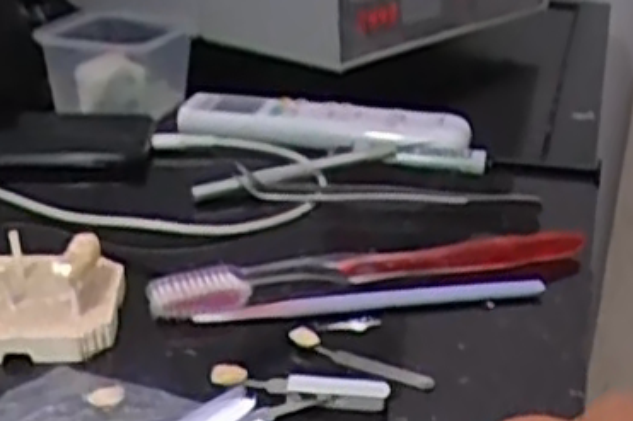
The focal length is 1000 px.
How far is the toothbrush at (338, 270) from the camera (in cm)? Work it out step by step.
Edge pixels: (148, 300), (582, 235)
Physical size parallel to the image plane ~ 18.2 cm
Size in the image = sqrt((582 - 148)**2 + (300 - 235)**2) = 439 px
Distance from the camera = focal length * physical size / size in the image = 1000 * 18.2 / 439 = 41.5 cm
